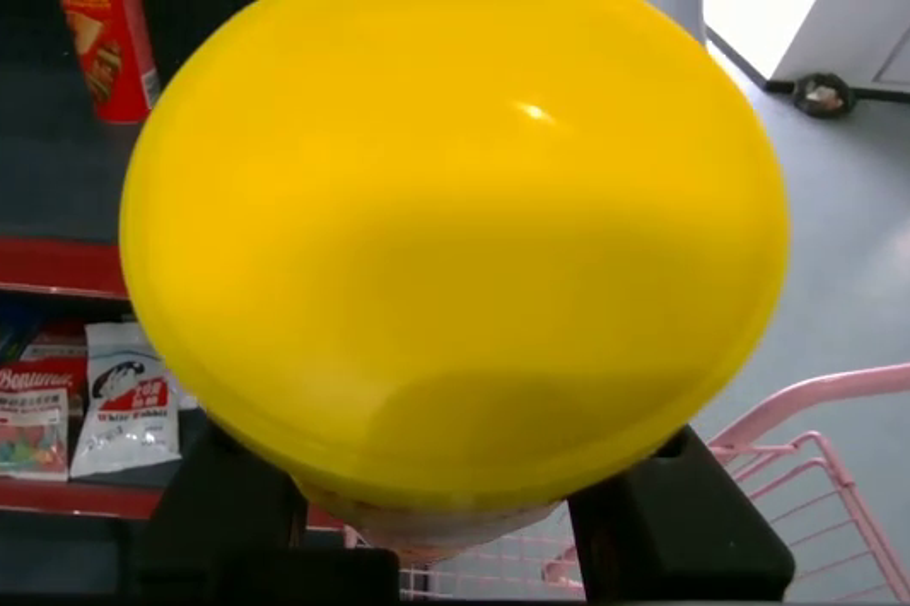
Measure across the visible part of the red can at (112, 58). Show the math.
Physical size ~ 6.3 cm
Edge pixels: (80, 65), (150, 50)
Size in pixels = sqrt((150 - 80)**2 + (65 - 50)**2) = 72 px
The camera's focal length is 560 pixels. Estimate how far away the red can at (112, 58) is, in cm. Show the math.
Distance = focal length * physical size / size in pixels = 560 * 6.3 / 72 = 49.0 cm
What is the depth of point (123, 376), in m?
0.77
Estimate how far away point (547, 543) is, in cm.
115.1
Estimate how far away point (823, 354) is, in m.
1.72
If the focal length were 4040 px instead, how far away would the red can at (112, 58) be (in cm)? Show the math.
Distance = focal length * physical size / size in pixels = 4040 * 6.3 / 72 = 353.5 cm
